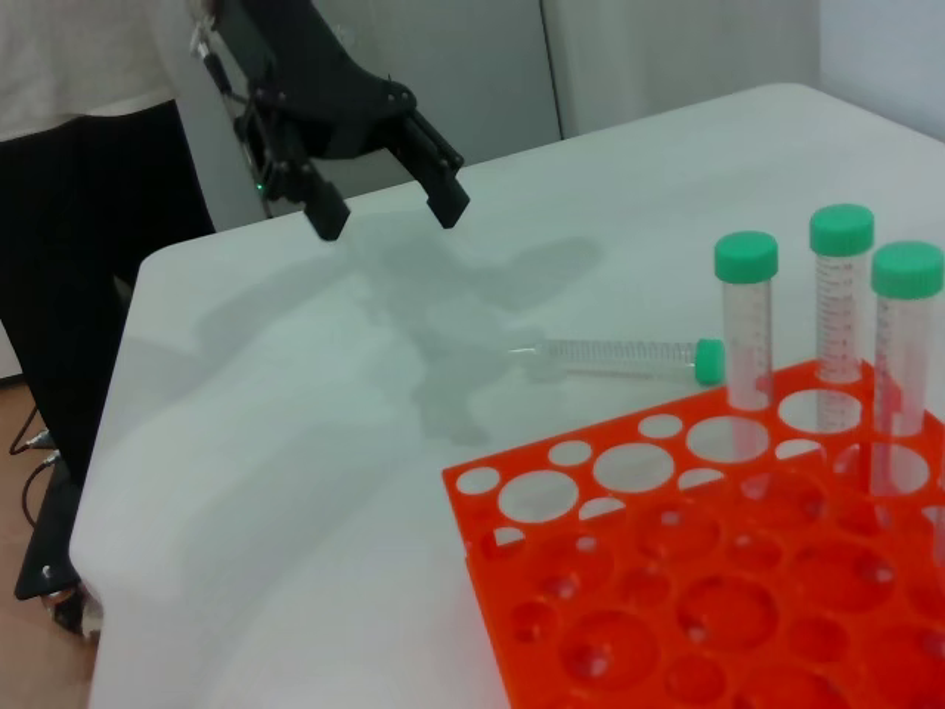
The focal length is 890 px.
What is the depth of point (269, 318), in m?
0.637
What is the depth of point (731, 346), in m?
0.334
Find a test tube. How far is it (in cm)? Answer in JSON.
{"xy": [842, 228], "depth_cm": 31.4}
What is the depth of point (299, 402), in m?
0.538
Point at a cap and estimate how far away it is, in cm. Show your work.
Pixel: (746, 254)
Endpoints: (715, 258), (777, 258)
Span in the image = 777 - 715 = 62 px
Physical span ≈ 2.0 cm
Depth = focal length * physical span / span in the image = 890 * 2.0 / 62 = 28.7 cm
